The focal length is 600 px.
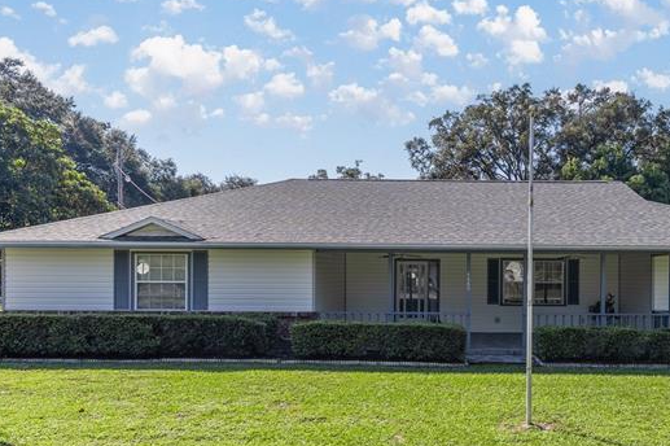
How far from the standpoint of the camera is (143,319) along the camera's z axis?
1319 cm

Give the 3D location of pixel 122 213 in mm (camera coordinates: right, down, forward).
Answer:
(-5299, -160, 17097)

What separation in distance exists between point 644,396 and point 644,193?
25998 mm

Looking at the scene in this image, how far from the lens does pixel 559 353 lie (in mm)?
11376

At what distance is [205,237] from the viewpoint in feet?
47.1

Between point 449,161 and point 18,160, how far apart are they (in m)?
23.9

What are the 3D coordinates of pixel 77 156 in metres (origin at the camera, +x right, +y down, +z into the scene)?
(-23.00, -5.81, 62.37)

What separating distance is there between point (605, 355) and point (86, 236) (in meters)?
11.7

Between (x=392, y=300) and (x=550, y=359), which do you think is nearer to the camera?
(x=550, y=359)

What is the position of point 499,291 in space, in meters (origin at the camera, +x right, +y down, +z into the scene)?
(4.46, 1.82, 15.46)

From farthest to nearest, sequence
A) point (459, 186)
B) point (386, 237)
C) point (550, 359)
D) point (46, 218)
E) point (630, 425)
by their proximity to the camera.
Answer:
1. point (46, 218)
2. point (459, 186)
3. point (386, 237)
4. point (550, 359)
5. point (630, 425)

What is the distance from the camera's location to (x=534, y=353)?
11724 millimetres

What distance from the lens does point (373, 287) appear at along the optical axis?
54.2 ft

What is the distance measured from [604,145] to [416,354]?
28691 mm

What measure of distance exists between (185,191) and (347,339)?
193ft

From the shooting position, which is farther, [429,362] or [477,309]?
[477,309]

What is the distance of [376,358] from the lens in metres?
12.3

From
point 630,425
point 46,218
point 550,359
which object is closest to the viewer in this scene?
point 630,425

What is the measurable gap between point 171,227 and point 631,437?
1102 cm

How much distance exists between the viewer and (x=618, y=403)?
7.69 m

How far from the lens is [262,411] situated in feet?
26.3

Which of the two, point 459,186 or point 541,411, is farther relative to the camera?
point 459,186

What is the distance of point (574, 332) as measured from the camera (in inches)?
445
